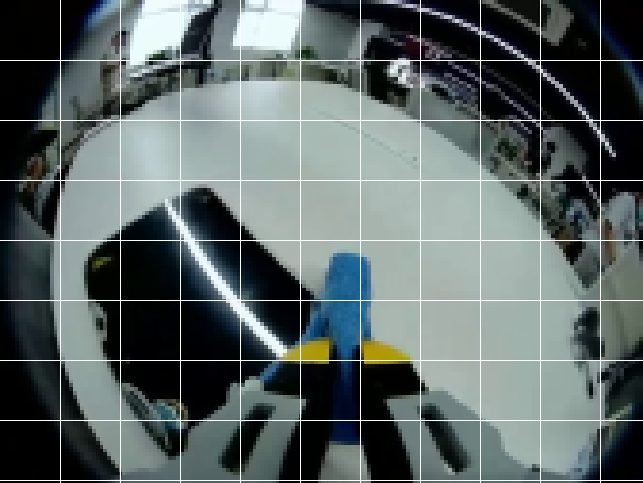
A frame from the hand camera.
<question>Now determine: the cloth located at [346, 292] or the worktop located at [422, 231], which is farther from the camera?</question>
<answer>The worktop.</answer>
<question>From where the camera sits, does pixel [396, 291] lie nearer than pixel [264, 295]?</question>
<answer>Nope.</answer>
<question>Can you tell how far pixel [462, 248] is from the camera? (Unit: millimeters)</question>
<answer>Roughly 247 mm.</answer>
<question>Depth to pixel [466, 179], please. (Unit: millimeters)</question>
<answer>Roughly 465 mm.</answer>
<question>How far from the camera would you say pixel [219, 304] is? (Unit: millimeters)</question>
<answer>Roughly 120 mm.</answer>
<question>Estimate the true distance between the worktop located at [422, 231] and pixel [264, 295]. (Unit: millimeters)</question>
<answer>Roughly 193 mm.</answer>
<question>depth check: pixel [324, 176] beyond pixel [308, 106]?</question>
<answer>Nope.</answer>
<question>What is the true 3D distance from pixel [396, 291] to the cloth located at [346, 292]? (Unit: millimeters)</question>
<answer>Roughly 79 mm.</answer>
